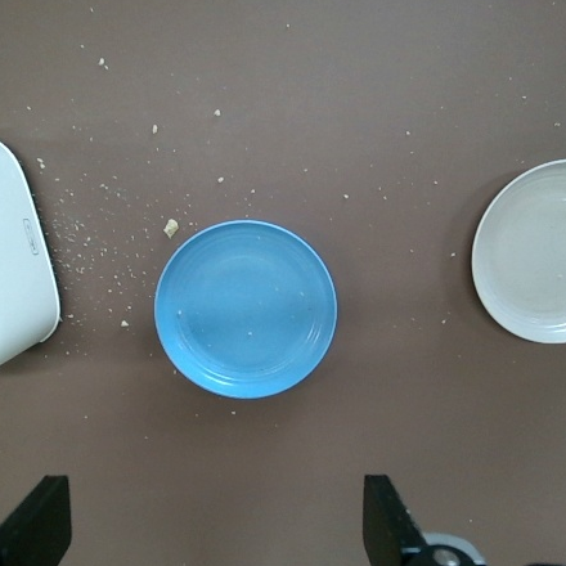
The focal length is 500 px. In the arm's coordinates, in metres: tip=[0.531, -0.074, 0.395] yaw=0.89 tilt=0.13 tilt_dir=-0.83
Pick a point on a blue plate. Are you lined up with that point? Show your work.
Blue plate: at (243, 299)
Where the gripper would land: (247, 277)
Error right in the image ≈ -0.005 m
Error up in the image ≈ -0.024 m
Image right, in the arm's axes = (cos(yaw), sin(yaw)) = (cos(0.89), sin(0.89)) = (0.629, 0.777)
Image up, in the arm's axes = (-sin(yaw), cos(yaw)) = (-0.777, 0.629)
Move = error right × image right + error up × image up = -0.005 × (0.629, 0.777) + (-0.024) × (-0.777, 0.629) = (0.016, -0.019) m
Goal = tip + move = (0.531, -0.074) + (0.016, -0.019) = (0.547, -0.093) m
Length of the move = √(0.016² + (-0.019)²) = 0.025 m
Lined up (within 0.02 m)? 0.025 ≥ 0.02, so no
